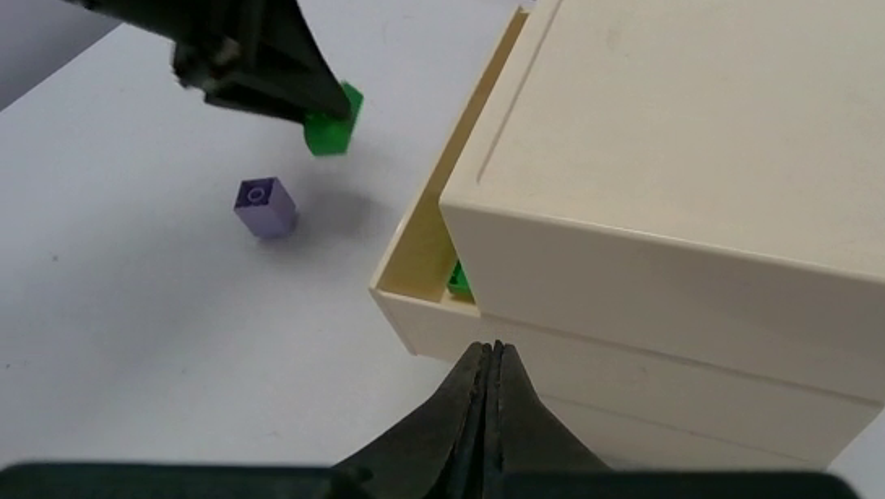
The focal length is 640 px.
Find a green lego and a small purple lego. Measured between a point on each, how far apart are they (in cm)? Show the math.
Green lego: at (327, 134), depth ≈ 44.9 cm
Small purple lego: at (265, 207), depth ≈ 50.8 cm
Offset across the image ≈ 8.1 cm
Depth offset = 50.8 - 44.9 = 5.9 cm
Straight-line distance = √(offset across the image² + depth offset²) = √(8.1² + 5.9²) = 10.0 cm
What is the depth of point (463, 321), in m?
0.305
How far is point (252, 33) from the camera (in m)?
0.374
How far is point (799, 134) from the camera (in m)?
0.219
